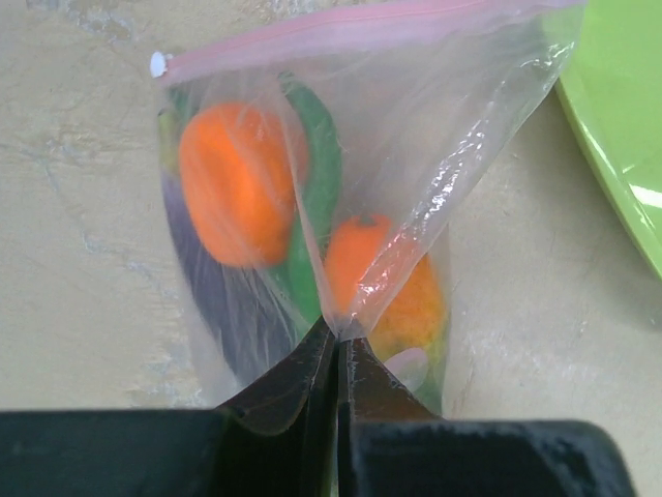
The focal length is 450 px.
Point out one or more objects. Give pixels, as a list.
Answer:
- green pod (321, 155)
- purple eggplant (219, 305)

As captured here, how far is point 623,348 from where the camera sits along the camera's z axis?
0.277m

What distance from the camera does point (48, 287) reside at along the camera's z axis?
0.338 m

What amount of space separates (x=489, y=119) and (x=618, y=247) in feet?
0.382

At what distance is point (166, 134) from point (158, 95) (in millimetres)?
24

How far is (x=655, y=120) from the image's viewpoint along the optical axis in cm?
24.4

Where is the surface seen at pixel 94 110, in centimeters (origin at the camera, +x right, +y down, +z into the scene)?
(-15.5, -9.1, 30.4)

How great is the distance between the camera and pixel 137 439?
33mm

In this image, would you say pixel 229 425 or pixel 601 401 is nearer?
pixel 229 425

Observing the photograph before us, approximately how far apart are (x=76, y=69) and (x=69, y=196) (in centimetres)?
8.3

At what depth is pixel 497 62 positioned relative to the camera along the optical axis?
24.1 cm

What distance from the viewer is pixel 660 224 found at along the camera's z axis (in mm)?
253

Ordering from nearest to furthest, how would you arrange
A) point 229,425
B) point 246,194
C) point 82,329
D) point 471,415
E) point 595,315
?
point 229,425 → point 246,194 → point 595,315 → point 471,415 → point 82,329

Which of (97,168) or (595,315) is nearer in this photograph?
(595,315)

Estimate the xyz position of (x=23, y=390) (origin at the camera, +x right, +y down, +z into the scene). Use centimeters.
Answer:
(-23.9, 11.1, 36.2)

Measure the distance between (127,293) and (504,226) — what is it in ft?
0.865

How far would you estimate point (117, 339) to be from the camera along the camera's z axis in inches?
13.28

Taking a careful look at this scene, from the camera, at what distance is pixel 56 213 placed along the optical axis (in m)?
0.324
